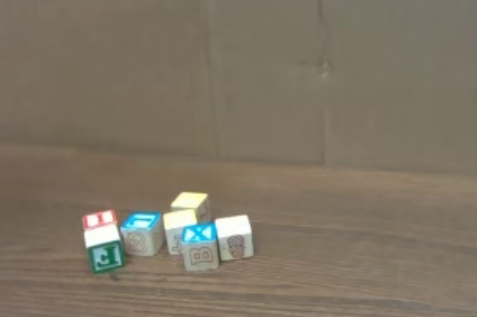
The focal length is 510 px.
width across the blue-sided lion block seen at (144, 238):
4 cm
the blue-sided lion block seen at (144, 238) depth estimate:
47 cm
